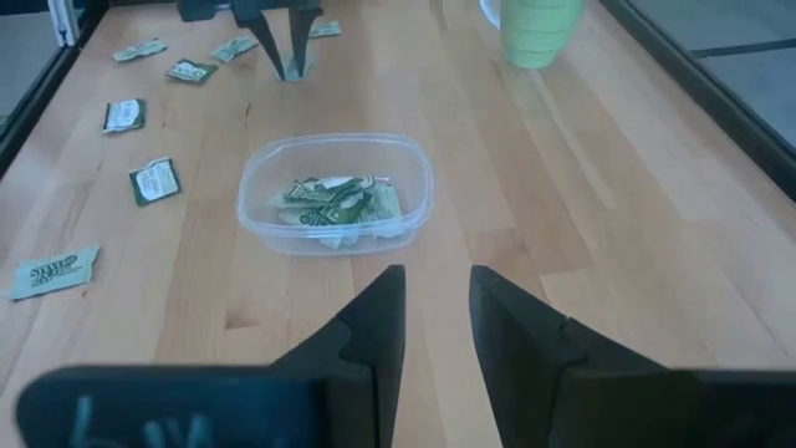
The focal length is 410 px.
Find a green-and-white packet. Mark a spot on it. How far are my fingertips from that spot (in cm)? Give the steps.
Where the fingertips would meet: at (436, 292), depth ≈ 10.9 cm
Green-and-white packet: at (126, 112), depth ≈ 43.4 cm
Forward = object depth − fingertip depth = 43.4 − 10.9 = 32.5 cm
Right of the fingertips ≈ -30.5 cm
Down from the fingertips ≈ -13.9 cm
Distance = √(forward² + right² + down²) = √(32.5² + (-30.5)² + (-13.9)²) = 46.7 cm
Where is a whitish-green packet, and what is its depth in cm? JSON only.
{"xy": [62, 271], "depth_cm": 31.5}
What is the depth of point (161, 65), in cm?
49.5
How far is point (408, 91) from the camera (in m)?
0.451
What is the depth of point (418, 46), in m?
0.509
